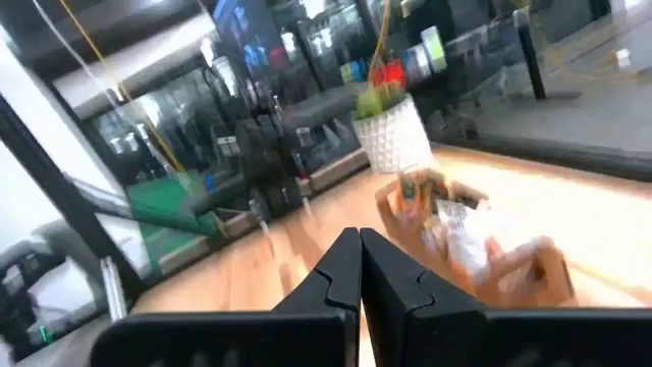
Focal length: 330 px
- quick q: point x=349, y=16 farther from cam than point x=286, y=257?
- yes
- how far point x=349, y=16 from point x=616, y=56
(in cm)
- around 269.6 cm
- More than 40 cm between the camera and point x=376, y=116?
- yes
